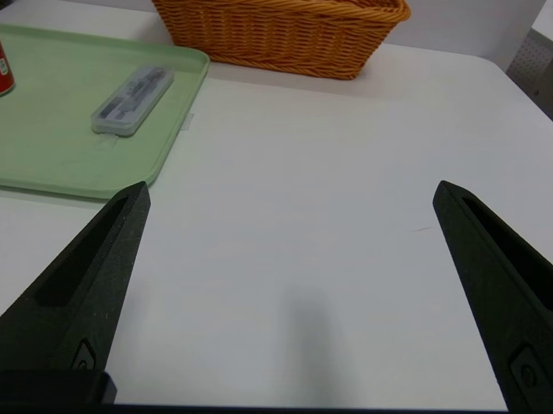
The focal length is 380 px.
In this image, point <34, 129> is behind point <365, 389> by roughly 11.7 cm.
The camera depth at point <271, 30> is 40.6 cm.
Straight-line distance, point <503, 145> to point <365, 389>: 31.4 cm.
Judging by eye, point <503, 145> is 38.7 cm from the camera.
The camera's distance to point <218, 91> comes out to 39.6 cm.
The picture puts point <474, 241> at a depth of 9.8 cm.
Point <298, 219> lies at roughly 26.7 cm from the camera.
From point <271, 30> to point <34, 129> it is 25.6 cm.
